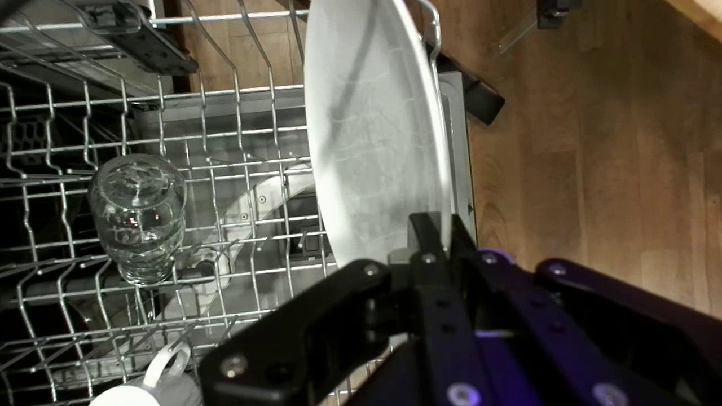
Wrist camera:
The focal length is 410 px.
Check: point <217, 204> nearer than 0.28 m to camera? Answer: no
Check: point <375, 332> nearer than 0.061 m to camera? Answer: no
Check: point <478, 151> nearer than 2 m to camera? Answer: yes
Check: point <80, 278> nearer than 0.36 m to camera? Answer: no
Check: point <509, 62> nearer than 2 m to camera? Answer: yes
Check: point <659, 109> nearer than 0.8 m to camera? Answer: no
